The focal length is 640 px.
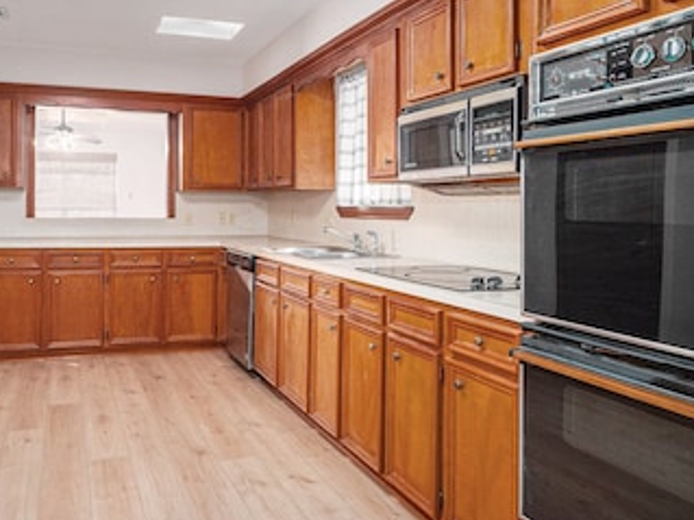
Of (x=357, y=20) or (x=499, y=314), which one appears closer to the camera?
(x=499, y=314)

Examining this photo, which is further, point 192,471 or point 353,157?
point 353,157

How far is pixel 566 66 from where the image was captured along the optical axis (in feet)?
5.70

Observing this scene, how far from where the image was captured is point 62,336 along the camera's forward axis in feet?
15.8

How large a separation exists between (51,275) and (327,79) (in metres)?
2.60

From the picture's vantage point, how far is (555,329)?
185cm

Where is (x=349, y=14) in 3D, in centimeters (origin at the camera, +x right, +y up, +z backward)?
(1, 147, -367)

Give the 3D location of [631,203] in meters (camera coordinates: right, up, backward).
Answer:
(0.66, 0.14, -1.59)

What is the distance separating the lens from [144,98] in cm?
532

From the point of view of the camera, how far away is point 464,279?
279 cm

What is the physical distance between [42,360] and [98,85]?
2.32 metres

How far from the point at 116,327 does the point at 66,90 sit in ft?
6.68

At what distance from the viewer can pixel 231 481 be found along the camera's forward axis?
113 inches

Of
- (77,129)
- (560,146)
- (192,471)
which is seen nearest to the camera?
(560,146)

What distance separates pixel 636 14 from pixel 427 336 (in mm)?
1318

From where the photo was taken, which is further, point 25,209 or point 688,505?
point 25,209

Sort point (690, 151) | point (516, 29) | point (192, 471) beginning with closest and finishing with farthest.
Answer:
point (690, 151)
point (516, 29)
point (192, 471)

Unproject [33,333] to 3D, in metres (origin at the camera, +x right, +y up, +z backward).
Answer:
(-2.42, -0.57, -4.74)

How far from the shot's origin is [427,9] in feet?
9.32

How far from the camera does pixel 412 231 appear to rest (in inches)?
145

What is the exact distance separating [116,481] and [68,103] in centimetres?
350

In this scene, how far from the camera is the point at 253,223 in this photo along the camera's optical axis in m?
6.04

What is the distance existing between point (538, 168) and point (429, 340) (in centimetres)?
85
